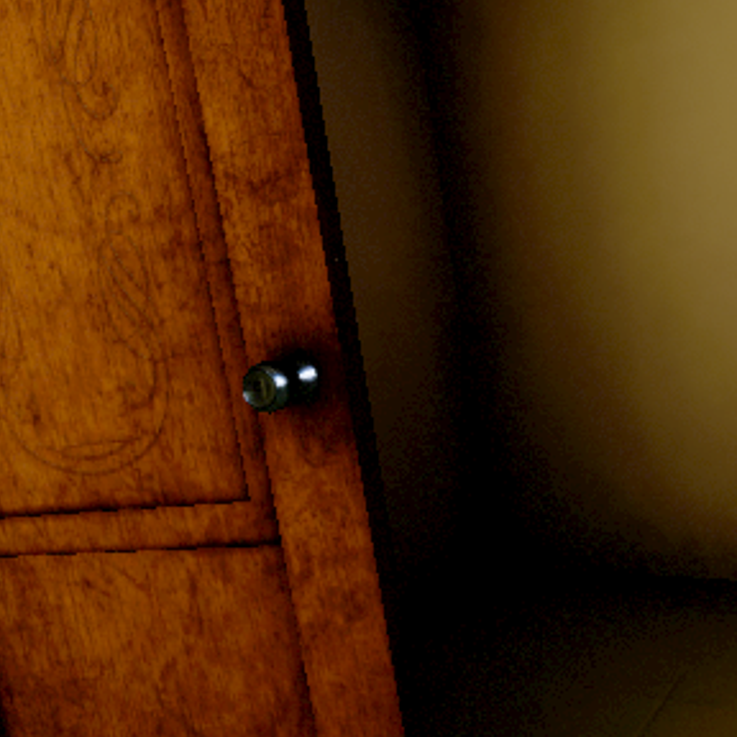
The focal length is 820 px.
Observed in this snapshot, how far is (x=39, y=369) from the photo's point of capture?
4.31 feet

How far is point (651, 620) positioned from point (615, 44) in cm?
181

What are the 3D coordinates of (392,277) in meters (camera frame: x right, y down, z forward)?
(0.08, -0.30, 2.85)

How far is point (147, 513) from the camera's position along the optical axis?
1261mm

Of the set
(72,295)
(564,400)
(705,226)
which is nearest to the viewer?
(72,295)

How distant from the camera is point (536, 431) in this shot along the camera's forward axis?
3.04m

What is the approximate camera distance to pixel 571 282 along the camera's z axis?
2879 mm

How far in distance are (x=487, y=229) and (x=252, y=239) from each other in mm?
2057

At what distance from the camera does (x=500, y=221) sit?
3.01 m

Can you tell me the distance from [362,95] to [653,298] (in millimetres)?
1172

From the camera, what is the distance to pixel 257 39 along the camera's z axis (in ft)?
3.50

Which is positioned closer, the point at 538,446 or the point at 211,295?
the point at 211,295

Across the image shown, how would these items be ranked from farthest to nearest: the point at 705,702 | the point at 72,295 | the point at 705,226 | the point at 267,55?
the point at 705,226
the point at 705,702
the point at 72,295
the point at 267,55

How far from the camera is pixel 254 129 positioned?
3.55 feet

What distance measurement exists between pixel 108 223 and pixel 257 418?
0.36 meters

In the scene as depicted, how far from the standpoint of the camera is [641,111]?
2.66 meters

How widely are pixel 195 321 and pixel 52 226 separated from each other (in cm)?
28

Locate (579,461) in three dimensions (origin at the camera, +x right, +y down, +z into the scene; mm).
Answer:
(769, 350, 2953)

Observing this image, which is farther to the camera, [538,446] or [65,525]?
[538,446]

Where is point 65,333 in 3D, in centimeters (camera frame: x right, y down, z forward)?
(-47, -5, 128)

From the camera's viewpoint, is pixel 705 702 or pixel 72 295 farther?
pixel 705 702

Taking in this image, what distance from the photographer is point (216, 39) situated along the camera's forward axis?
1088 millimetres

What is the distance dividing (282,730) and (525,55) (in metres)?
2.40
